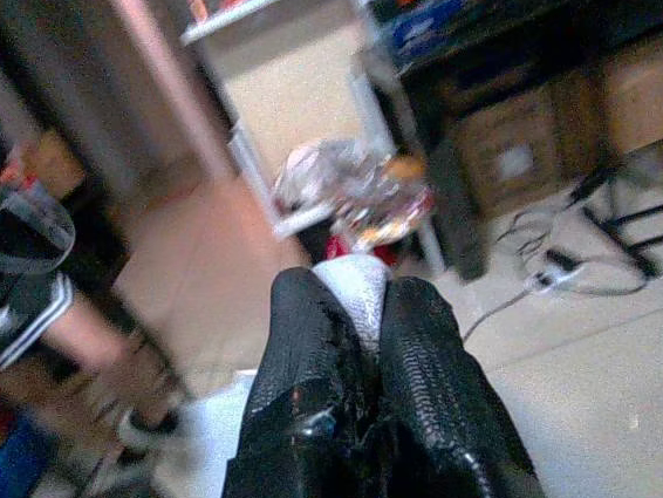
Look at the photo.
Prompt: What margin of depth does the spot at pixel (301, 198) have over the spot at pixel (321, 308)?
A) 599.6 centimeters
B) 165.1 centimeters
C) 1142.5 centimeters
D) 314.7 centimeters
Response: B

Prompt: Under 80 centimeters from the camera, the spot at pixel (634, 264)?
A) Yes
B) No
Response: B

Prompt: What's the z-distance of the spot at pixel (397, 352) from the camera?
A) 11.1 centimeters
B) 4.4 centimeters
C) 2.8 centimeters
D) 7.0 centimeters
Response: D

Prompt: Which is further into the scene, the spot at pixel (55, 277) or the spot at pixel (313, 316)?
A) the spot at pixel (55, 277)
B) the spot at pixel (313, 316)
Response: A

Prompt: i need the depth for the spot at pixel (1, 362)
A) 235.8 centimeters
B) 103.7 centimeters
C) 68.8 centimeters
D) 156.4 centimeters
Response: B

